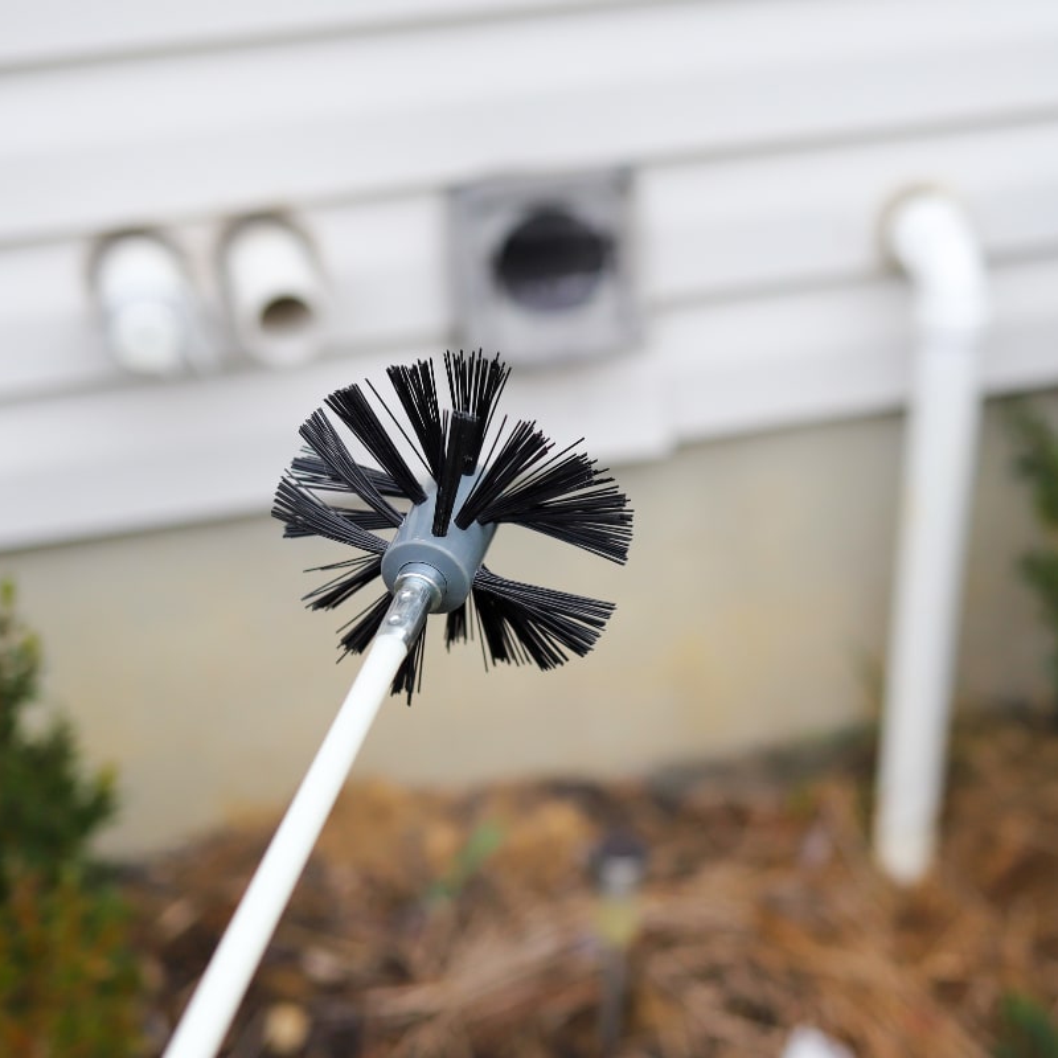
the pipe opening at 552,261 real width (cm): 10
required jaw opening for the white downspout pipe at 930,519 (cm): 6
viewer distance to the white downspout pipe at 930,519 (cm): 158
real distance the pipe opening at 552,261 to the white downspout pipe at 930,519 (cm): 39
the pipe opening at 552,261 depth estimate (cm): 148
